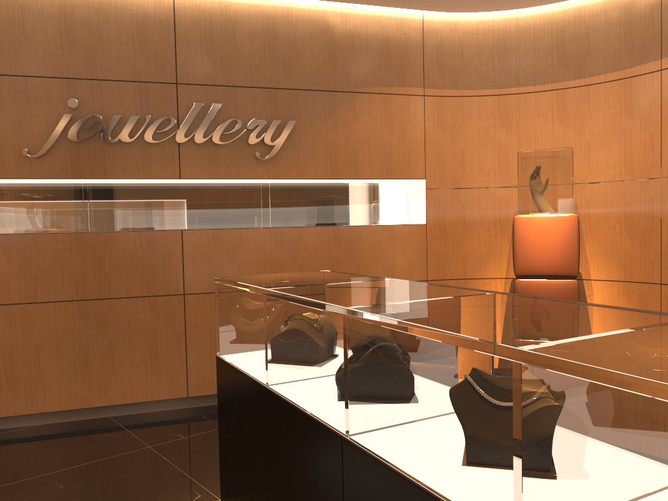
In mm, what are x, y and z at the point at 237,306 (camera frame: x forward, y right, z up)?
(2472, -414, -241)

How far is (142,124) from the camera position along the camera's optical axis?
448 centimetres

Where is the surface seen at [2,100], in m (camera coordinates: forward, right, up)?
(4.19, -2.40, 1.08)

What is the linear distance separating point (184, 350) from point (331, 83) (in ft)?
8.32

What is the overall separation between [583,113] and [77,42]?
162 inches

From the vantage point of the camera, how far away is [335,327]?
1685mm

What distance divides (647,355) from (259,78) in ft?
13.9

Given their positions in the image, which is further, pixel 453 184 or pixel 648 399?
pixel 453 184

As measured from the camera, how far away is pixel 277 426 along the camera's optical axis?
210 centimetres

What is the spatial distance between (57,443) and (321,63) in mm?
3540

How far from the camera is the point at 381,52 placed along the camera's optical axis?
5051 millimetres

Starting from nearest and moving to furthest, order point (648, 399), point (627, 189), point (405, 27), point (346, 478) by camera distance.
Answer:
point (648, 399) < point (346, 478) < point (627, 189) < point (405, 27)

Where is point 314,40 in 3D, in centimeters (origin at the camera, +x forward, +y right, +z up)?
(487, -16, 176)

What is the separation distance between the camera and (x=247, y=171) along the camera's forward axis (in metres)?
4.74

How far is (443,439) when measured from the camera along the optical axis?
1262mm

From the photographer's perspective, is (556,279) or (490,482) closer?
(490,482)

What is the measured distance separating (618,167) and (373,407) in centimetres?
413

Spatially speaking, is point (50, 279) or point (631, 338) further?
point (50, 279)

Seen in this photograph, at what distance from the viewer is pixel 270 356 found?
2.15 m

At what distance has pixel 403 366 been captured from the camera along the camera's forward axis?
4.55ft

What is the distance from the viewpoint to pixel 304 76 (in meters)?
4.85

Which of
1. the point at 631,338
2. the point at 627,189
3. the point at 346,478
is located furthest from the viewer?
the point at 627,189

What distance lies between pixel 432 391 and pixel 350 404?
0.40 m
